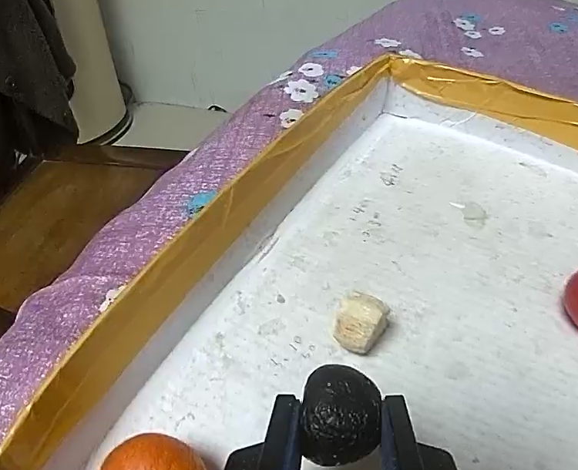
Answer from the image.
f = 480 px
The difference in camera distance, the spot at (61,199) minus the spot at (553,158), is 48.8cm.
The spot at (174,11) and the spot at (451,62) differ in depth, and the closer of them is the spot at (451,62).
The camera sees the spot at (146,458) at a depth of 11.6cm.
The real-world distance between the spot at (559,191) and the spot at (451,62) is approximately 17.6cm.
